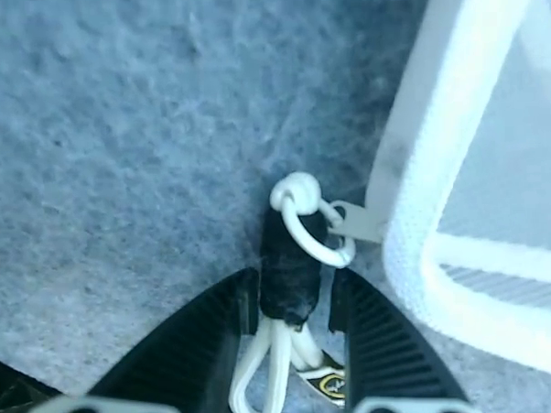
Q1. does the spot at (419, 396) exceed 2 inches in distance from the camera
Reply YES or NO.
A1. YES

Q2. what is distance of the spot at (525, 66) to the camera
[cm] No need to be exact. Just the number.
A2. 9

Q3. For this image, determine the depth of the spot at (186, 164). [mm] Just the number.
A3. 107

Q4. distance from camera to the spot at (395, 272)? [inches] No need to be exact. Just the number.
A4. 3

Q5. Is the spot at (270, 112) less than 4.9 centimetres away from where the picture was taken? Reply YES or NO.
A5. NO

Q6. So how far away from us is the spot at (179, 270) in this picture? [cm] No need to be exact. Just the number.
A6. 12

